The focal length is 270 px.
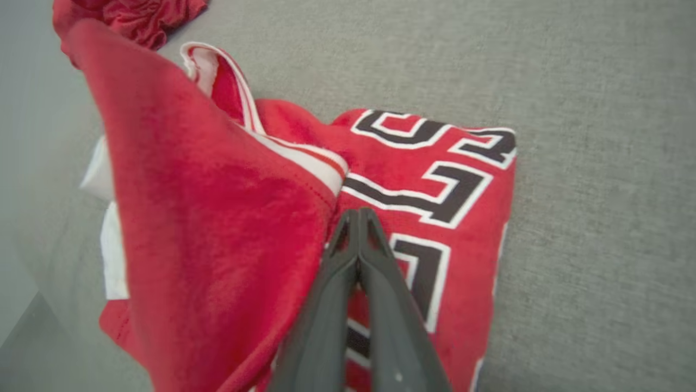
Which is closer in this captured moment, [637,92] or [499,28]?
[637,92]

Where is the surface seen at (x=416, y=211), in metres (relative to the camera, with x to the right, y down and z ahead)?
(0.026, 0.007, 0.101)

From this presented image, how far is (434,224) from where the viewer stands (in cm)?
9.7

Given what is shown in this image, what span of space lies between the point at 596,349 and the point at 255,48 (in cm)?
29.1

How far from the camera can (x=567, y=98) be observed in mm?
122

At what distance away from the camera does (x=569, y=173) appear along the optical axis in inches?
4.23

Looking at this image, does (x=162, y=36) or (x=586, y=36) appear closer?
(x=586, y=36)

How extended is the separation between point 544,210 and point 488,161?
1.21 inches

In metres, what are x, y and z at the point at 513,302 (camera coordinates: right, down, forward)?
(0.061, 0.040, 0.097)

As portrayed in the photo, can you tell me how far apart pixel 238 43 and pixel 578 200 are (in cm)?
29.1

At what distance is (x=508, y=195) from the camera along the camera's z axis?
0.333 feet

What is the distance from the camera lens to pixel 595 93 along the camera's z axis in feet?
0.39

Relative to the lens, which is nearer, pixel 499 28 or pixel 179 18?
pixel 499 28

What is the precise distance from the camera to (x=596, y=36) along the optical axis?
0.13 metres

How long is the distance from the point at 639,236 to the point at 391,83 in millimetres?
134

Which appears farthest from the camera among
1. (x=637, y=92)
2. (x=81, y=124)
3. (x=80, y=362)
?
(x=81, y=124)

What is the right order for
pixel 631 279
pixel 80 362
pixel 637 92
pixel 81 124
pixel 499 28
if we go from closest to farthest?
pixel 631 279
pixel 637 92
pixel 499 28
pixel 80 362
pixel 81 124

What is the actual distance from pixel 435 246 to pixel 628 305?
0.07 metres

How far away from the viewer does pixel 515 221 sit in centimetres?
10.7

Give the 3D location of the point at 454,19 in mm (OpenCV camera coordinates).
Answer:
(70, -114, 172)

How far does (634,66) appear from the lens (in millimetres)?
118

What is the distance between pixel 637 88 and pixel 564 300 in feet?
0.34

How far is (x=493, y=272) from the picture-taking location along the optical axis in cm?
9.4
